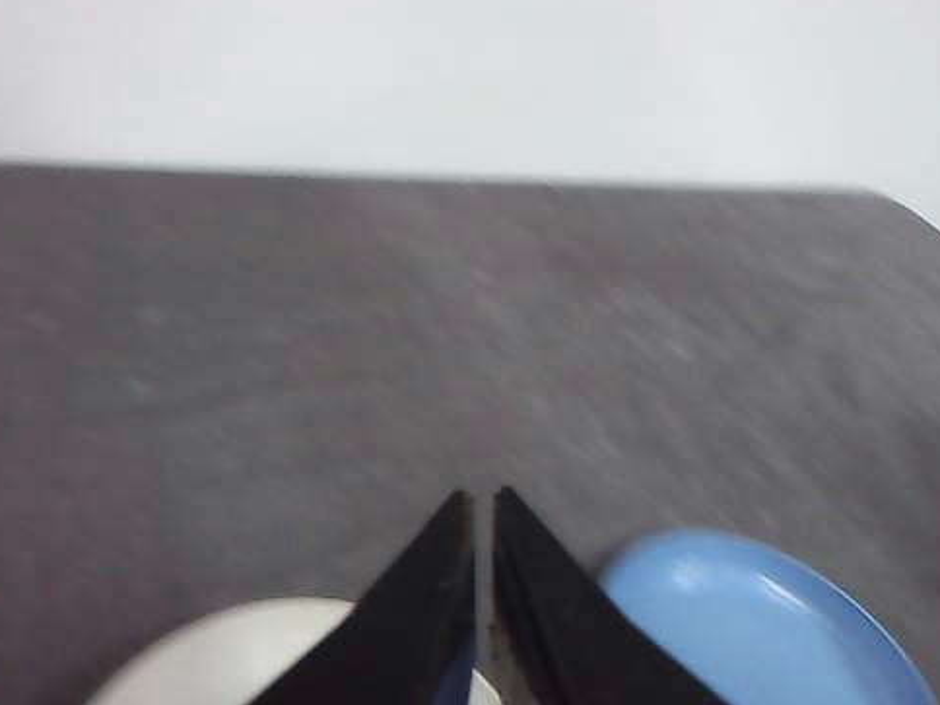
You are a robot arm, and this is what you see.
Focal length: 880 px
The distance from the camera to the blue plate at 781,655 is 19.8in.
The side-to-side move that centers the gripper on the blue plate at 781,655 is 6.6in to the right.
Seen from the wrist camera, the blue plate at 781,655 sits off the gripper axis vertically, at 11.5in down.
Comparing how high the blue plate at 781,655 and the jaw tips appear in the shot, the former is lower.
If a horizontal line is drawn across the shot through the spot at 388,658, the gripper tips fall above it.
